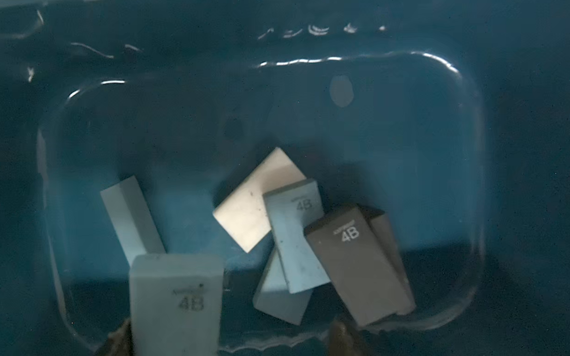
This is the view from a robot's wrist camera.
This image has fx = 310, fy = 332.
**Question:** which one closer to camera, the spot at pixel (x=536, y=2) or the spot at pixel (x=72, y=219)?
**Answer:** The spot at pixel (x=536, y=2)

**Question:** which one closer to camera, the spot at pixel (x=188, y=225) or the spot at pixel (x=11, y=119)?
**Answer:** The spot at pixel (x=11, y=119)

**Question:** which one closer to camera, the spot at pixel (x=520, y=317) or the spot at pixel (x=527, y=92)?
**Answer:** The spot at pixel (x=527, y=92)

